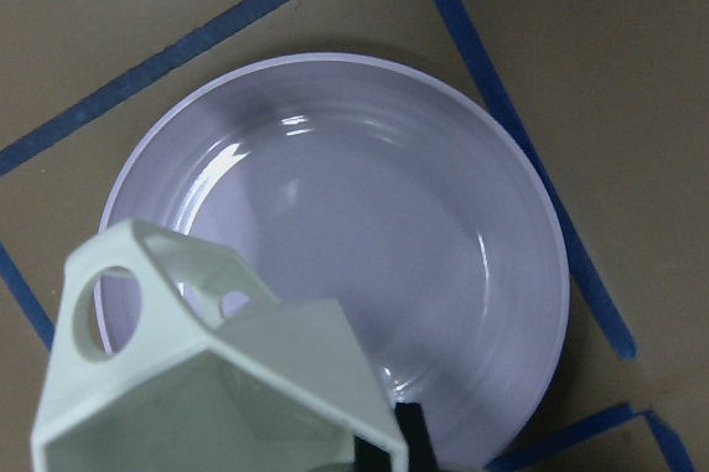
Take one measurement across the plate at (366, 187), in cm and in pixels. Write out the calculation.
True span ~ 18.3 cm
Opposite edges: (189, 97), (558, 352)
Apparent span = sqrt((558 - 189)**2 + (352 - 97)**2) = 449 px
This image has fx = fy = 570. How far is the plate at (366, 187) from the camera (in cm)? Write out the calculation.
Distance = focal length * true span / apparent span = 570 * 18.3 / 449 = 23.2 cm
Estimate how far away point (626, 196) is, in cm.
24.7
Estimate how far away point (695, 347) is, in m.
0.26
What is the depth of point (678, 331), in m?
0.26
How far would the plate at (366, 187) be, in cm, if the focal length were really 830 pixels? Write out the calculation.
Distance = focal length * true span / apparent span = 830 * 18.3 / 449 = 33.8 cm
